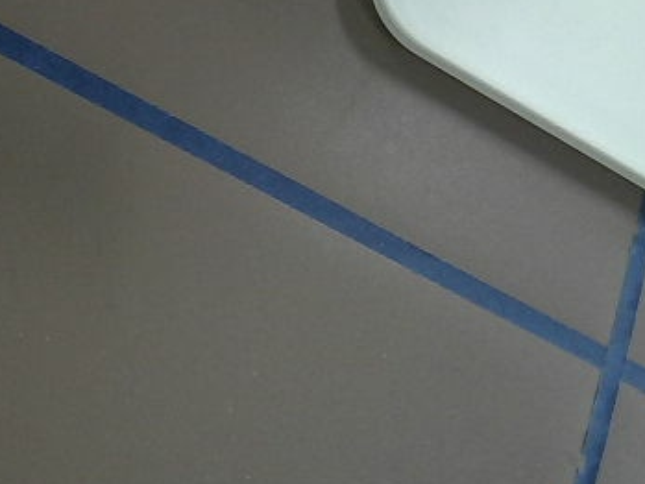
Quick one: depth of the point at (233, 278) in cm? No need to be exact. Digits only.
31

Relative to the camera, is the point at (642, 218) farther off than the point at (102, 239)? Return a boolean.
True

From the camera's point of view, is the point at (599, 43) more than 20 centimeters away? Return a boolean.
True

How far does the point at (398, 285) lie from the point of view of this shot in cm? No need to be exact. Digits only.
33

From this vantage point, how far off is the point at (135, 2) in cm? No need to be exact. Digits only.
31

How far from the point at (398, 285) is the point at (102, 239) in cm? No need to be exact. Digits only.
11

How far is the point at (255, 351) from me, looking through this camera in cm? No need to be exact. Digits only.
30

